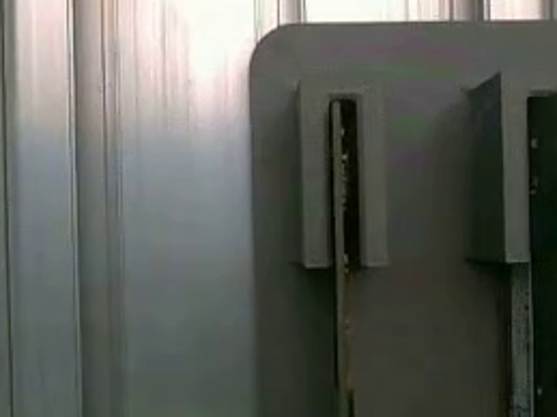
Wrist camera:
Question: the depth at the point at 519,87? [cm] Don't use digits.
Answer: sixteen centimetres

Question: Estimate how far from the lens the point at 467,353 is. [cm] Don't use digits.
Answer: seventeen centimetres

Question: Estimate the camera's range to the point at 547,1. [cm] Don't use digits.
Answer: eighteen centimetres

